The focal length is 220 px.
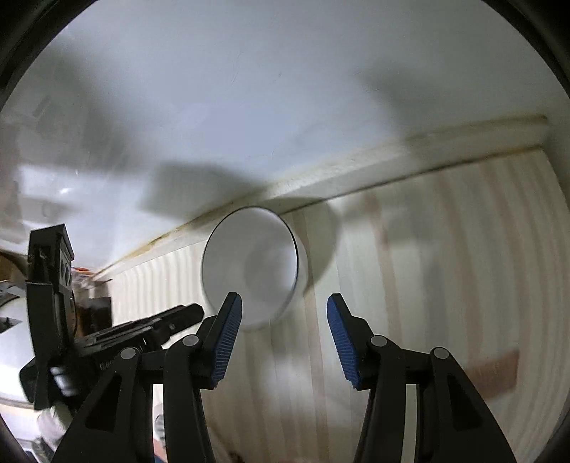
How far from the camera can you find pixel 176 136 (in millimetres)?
127

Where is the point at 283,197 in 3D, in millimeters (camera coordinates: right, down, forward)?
(0, -44, 219)

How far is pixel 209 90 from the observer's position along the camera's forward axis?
0.097m

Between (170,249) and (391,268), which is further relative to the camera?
(170,249)

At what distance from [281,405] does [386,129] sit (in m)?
0.296

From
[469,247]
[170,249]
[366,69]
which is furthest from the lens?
[170,249]

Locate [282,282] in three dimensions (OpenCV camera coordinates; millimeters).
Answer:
(-1, 42, 230)

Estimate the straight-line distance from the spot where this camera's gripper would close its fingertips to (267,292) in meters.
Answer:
0.109

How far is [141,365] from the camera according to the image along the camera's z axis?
0.063 metres

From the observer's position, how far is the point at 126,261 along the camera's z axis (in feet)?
1.241

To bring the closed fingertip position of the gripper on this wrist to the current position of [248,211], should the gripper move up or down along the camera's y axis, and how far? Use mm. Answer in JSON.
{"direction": "up", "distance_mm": 65}

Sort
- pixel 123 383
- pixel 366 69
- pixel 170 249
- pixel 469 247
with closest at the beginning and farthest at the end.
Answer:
pixel 123 383, pixel 366 69, pixel 469 247, pixel 170 249

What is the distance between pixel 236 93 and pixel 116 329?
221 mm

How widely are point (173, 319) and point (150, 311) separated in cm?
27.4

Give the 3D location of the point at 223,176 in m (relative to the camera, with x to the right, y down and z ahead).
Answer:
(-0.054, -0.059, 0.185)

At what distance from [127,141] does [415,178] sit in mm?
251

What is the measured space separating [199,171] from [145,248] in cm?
24.2

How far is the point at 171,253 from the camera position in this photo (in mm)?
347

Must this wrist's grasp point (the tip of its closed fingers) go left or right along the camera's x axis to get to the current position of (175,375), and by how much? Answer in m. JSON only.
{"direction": "left", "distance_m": 0.036}

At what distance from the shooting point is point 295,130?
5.58 inches

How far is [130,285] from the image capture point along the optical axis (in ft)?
1.413

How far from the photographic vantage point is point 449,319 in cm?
14.6

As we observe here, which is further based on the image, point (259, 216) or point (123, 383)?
point (259, 216)

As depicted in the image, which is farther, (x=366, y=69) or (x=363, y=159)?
(x=363, y=159)

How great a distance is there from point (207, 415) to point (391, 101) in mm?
440

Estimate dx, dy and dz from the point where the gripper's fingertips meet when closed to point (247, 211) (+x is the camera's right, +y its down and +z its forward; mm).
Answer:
(-35, -65, 76)

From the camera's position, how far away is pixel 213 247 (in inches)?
8.65
